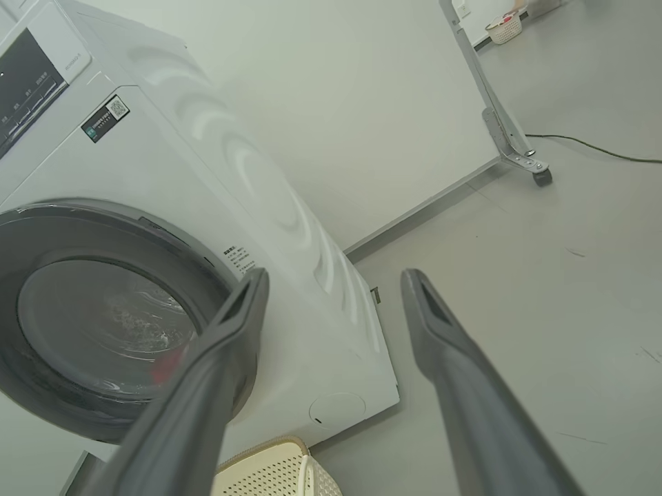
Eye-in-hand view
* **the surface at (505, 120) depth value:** 94 cm
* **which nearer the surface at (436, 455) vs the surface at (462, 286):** the surface at (436, 455)
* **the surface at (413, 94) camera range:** 87 cm
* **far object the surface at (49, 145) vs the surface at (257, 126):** the surface at (257, 126)
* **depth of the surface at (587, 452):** 42 cm
